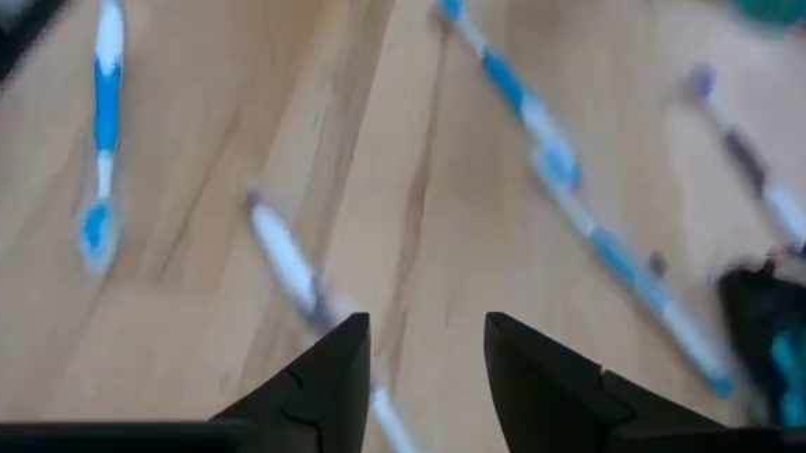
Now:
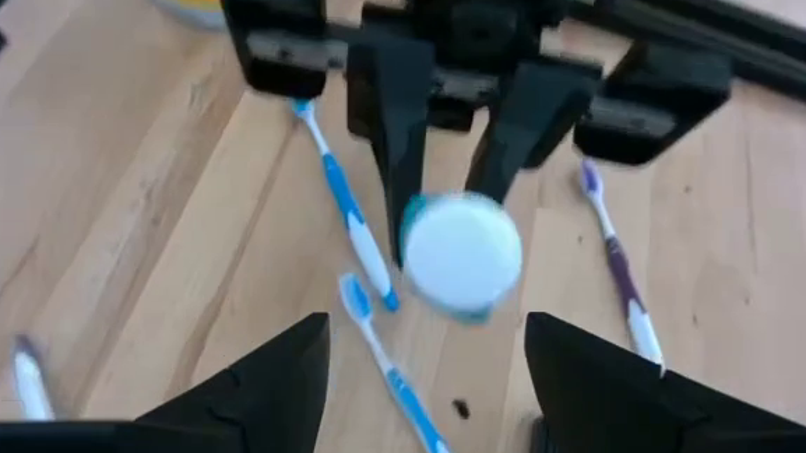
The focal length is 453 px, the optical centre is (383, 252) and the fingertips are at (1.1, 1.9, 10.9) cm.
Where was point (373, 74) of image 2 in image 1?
out of view
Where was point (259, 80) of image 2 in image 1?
out of view
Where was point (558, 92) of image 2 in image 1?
out of view
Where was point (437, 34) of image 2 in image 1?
out of view
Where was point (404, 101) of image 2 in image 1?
out of view
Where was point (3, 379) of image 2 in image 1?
[241, 234]
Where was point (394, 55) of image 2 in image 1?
out of view
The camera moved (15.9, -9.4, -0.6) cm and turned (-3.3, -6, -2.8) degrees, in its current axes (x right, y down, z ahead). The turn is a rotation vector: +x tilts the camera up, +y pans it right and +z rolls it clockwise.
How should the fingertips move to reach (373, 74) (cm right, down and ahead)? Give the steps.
Match in image 1: out of view, so can't triangulate
Estimated depth ~ 15.8 cm
Right of the camera = (x - centre x) * depth / focal length = (373 - 383) * 15.8 / 453 = -0.3 cm
Down from the camera = (y - centre y) * depth / focal length = (74 - 252) * 15.8 / 453 = -6.2 cm
From the fingertips = (right, down, depth) - fingertips = (-0.3, -6.2, 15.8) - (1.1, 1.9, 10.9) = (-1.4, -8.1, 4.9) cm
Between the fingers? no
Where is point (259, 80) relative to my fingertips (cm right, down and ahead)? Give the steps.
Match in image 1: out of view, so can't triangulate
Estimated depth ~ 19.7 cm
Right of the camera = (x - centre x) * depth / focal length = (259 - 383) * 19.7 / 453 = -5.4 cm
Down from the camera = (y - centre y) * depth / focal length = (80 - 252) * 19.7 / 453 = -7.5 cm
From the fingertips = (right, down, depth) - fingertips = (-5.4, -7.5, 19.7) - (1.1, 1.9, 10.9) = (-6.5, -9.4, 8.8) cm
Between the fingers? no
